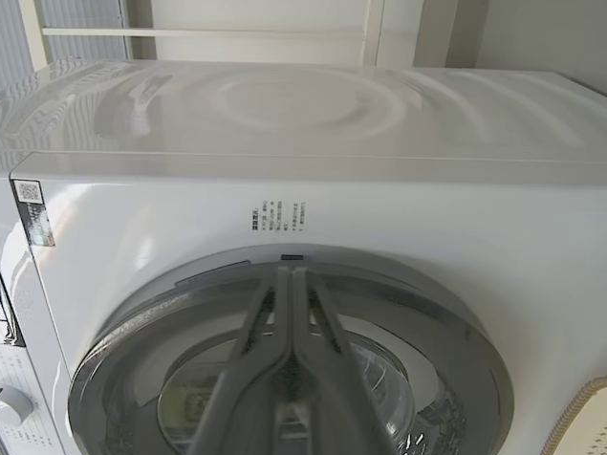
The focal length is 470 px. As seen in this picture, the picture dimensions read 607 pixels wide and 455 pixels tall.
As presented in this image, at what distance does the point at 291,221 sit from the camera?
1.322 feet

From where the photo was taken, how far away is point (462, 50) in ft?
3.124

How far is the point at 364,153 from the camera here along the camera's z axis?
0.435 meters

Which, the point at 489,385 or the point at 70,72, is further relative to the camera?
the point at 70,72

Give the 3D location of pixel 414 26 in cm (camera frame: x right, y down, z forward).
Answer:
(25.5, -46.4, 106.8)

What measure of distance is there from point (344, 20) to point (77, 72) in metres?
0.653

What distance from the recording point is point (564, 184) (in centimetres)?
41.0

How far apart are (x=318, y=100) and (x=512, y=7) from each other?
0.540 m

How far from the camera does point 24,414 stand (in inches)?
20.33

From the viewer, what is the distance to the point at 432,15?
1.011 metres

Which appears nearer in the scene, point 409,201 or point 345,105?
point 409,201

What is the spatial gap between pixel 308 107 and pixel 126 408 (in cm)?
37.8

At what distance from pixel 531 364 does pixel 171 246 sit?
1.294 feet

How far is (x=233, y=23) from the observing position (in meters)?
1.050

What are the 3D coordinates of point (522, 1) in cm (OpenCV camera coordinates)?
(38.8, -40.1, 82.2)

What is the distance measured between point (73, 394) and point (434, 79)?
1.905 ft

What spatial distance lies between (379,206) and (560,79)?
444 millimetres

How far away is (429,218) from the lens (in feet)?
1.352

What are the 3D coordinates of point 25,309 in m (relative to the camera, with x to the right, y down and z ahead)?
(-0.269, 0.080, 0.439)

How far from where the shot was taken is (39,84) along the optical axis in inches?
22.03
